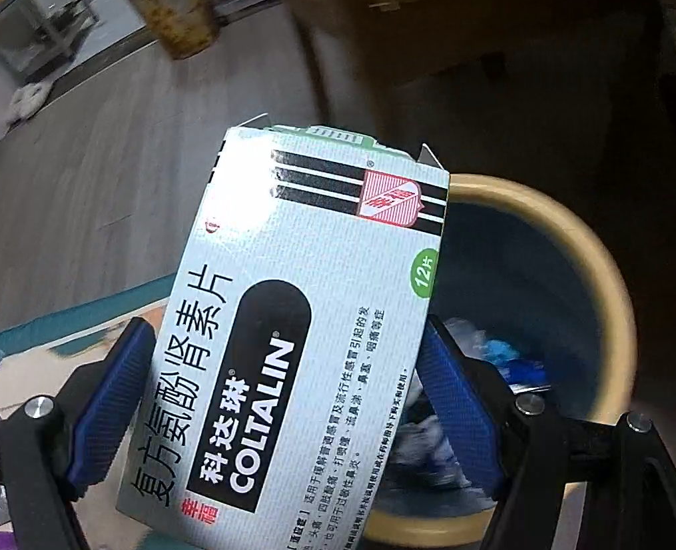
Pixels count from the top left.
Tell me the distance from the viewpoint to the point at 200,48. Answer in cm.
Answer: approximately 107.9cm
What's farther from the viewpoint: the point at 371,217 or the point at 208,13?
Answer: the point at 208,13
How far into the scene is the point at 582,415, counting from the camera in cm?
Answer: approximately 23.0cm
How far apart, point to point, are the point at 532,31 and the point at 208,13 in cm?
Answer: approximately 112.6cm
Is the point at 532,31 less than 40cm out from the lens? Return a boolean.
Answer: true
